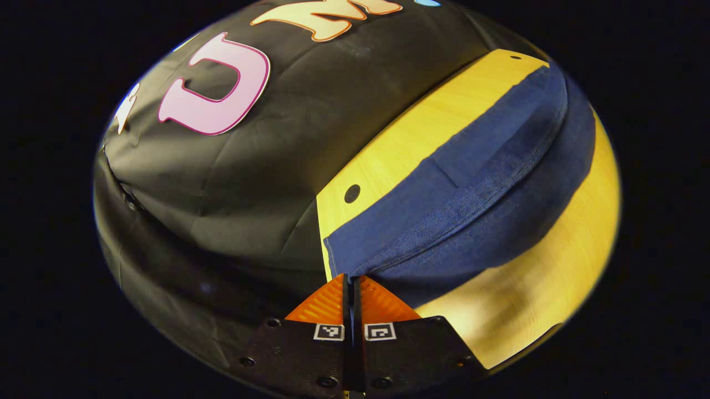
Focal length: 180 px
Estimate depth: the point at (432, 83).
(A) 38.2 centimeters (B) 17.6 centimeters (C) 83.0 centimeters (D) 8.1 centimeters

A

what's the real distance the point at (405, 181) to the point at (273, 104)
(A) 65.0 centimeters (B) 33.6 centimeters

B

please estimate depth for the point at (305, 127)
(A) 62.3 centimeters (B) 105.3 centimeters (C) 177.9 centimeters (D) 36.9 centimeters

D

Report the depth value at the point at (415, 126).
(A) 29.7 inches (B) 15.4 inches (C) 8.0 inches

B

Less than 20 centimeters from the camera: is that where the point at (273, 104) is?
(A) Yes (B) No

B

